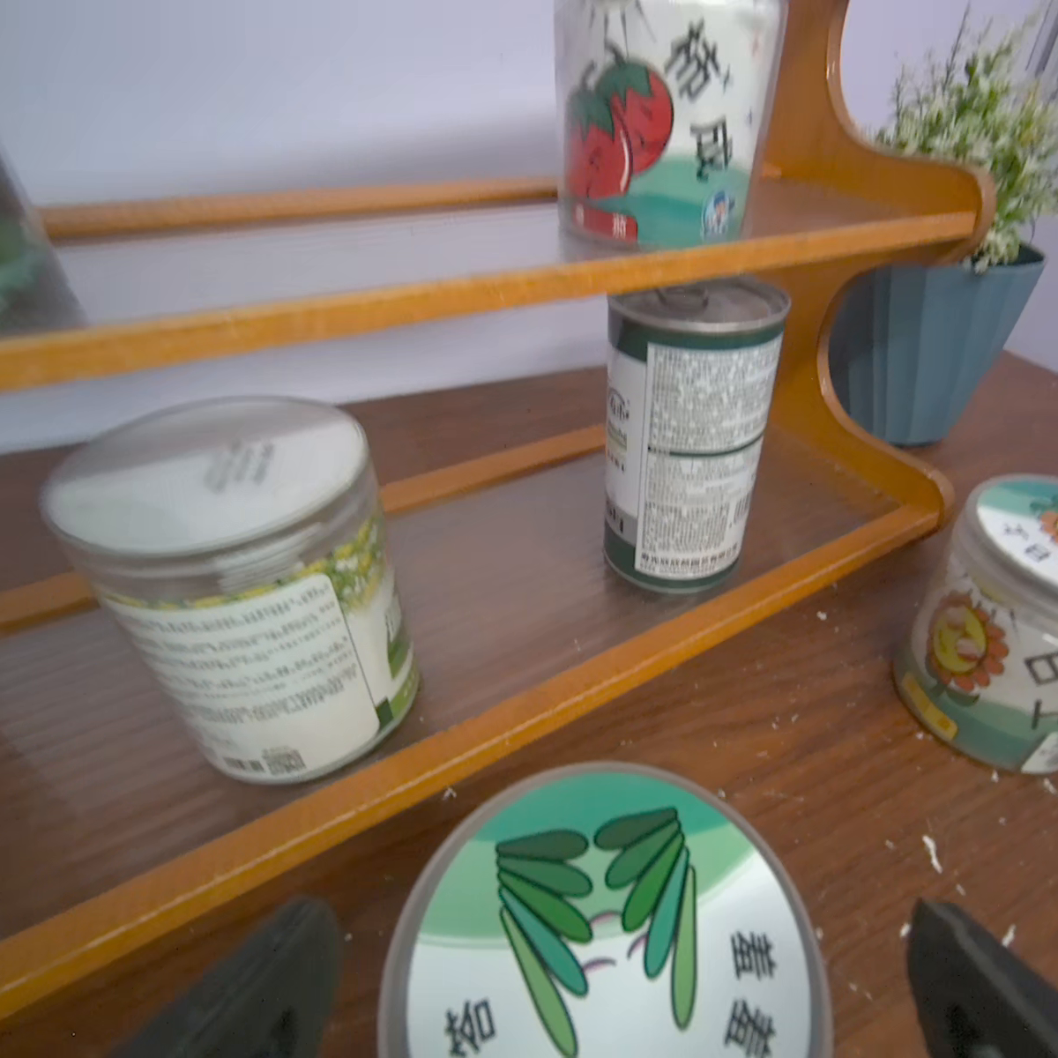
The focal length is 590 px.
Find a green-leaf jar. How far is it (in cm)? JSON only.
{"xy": [592, 917], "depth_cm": 11.7}
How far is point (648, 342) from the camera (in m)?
0.23
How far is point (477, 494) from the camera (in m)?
0.35
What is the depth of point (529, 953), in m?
0.11
